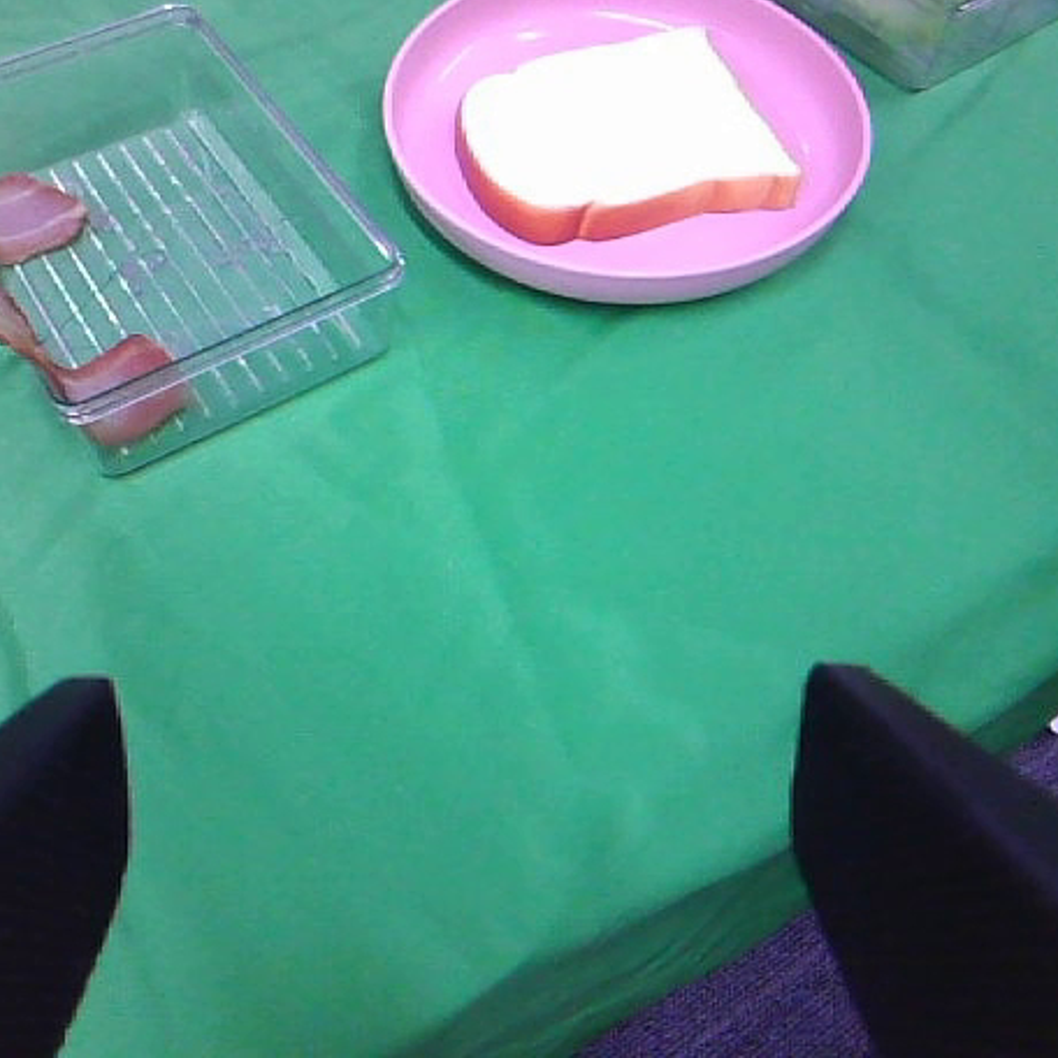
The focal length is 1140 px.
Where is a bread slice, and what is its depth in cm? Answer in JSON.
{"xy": [634, 135], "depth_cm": 49.3}
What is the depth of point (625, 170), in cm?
48.1
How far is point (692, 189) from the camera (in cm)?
48.0
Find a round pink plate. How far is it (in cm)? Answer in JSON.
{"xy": [520, 15], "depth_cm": 55.3}
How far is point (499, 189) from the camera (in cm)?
47.6
